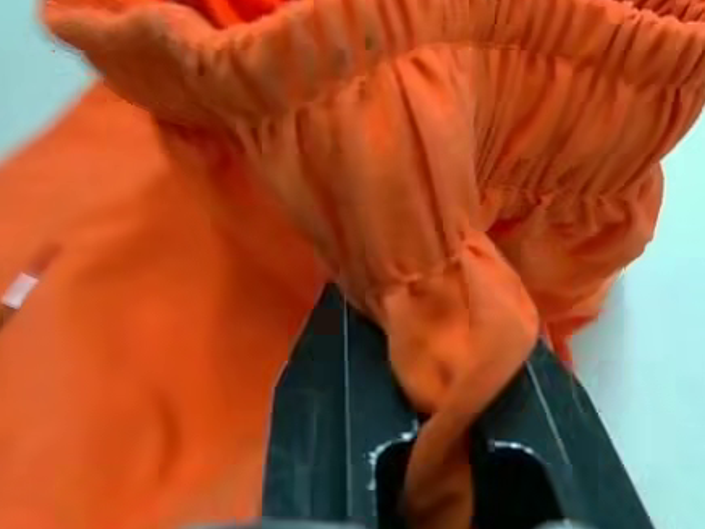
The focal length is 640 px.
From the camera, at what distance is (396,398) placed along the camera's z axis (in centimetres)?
6.4

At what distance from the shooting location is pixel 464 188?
0.220 ft

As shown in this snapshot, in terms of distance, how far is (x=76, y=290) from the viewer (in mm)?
188

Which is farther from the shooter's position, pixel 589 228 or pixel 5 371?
pixel 5 371

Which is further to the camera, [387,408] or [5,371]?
[5,371]

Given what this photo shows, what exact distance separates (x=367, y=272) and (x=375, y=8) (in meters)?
0.027

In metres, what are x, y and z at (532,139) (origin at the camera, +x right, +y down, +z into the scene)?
(0.023, -0.016, 0.081)

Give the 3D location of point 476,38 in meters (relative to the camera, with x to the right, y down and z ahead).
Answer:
(0.014, -0.025, 0.070)

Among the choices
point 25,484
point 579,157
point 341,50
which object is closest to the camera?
point 341,50

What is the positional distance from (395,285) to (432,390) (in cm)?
1.1

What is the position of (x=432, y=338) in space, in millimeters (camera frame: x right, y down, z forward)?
(8, 8, 66)

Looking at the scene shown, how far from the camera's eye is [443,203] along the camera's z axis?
6.5cm

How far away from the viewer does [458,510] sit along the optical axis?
0.066 meters

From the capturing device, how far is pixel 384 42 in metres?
0.063

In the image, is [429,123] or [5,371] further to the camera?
[5,371]

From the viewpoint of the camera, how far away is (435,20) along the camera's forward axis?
0.065 metres

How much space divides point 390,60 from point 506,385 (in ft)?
0.115

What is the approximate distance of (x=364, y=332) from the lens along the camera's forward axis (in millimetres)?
69

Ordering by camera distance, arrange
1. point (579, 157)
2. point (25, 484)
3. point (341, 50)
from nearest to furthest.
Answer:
point (341, 50) < point (579, 157) < point (25, 484)

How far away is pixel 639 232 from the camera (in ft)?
0.334

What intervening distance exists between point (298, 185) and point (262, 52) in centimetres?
1.4

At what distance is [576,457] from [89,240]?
16.8 cm
